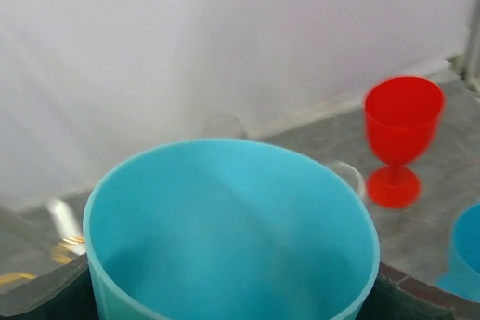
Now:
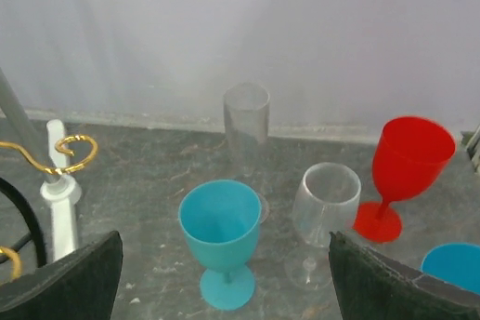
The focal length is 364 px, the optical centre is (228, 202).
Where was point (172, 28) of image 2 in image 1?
[124, 79]
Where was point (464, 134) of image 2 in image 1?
[449, 60]
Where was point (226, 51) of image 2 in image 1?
[183, 79]
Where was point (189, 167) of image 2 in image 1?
hidden
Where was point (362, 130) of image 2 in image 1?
[346, 97]
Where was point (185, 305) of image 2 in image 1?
out of view
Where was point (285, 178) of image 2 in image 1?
hidden
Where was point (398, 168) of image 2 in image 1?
[394, 139]
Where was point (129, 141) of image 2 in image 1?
hidden
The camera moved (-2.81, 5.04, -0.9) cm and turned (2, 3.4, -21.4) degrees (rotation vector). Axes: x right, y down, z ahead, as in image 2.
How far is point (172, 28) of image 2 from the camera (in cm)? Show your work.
In image 1: (124, 79)
Lens distortion: small
Corrected for the turn = (124, 79) rotated by (-2, -3.4, 21.4) degrees = (152, 58)
Parallax in y = 58 - 28 = 30 px
Pixels from centre = 58 - 202 = -144 px
Depth = (focal length × move down - pixels from centre × move ahead) / parallax = (364 × 5.04 - (-144) × (-0.9)) / 30 = (1834.56 - 129.6) / 30 = 1704.96 / 30 = 56.8 cm
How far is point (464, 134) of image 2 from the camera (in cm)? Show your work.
In image 1: (449, 60)
Lens distortion: small
Corrected for the turn = (449, 60) rotated by (-2, -3.4, 21.4) degrees = (451, 161)
Parallax in y = 161 - 134 = 27 px
Pixels from centre = 161 - 202 = -41 px
Depth = (focal length × move down - pixels from centre × move ahead) / parallax = (364 × 5.04 - (-41) × (-0.9)) / 27 = (1834.56 - 36.9) / 27 = 1797.66 / 27 = 66.6 cm
